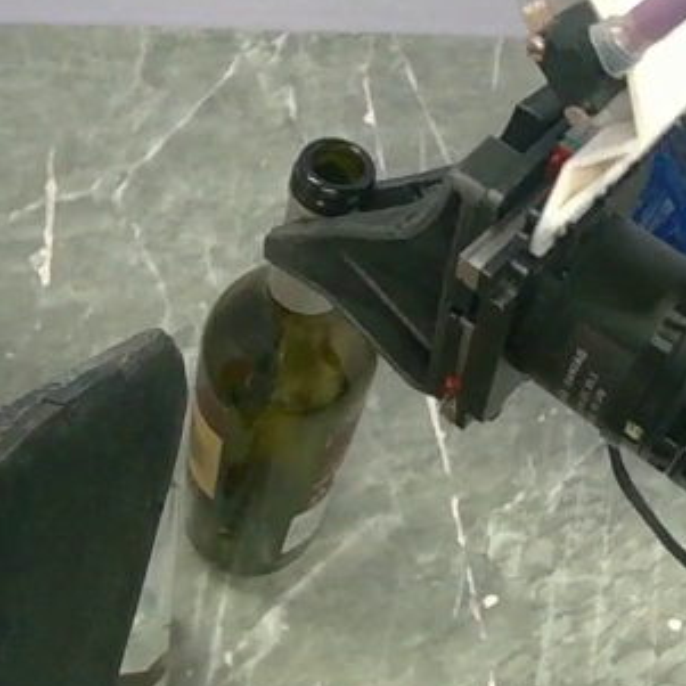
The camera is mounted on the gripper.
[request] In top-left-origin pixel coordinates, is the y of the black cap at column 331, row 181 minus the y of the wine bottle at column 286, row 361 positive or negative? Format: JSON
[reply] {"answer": "negative"}
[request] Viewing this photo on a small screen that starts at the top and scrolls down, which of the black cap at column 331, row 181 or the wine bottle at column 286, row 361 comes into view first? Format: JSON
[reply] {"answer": "the black cap"}
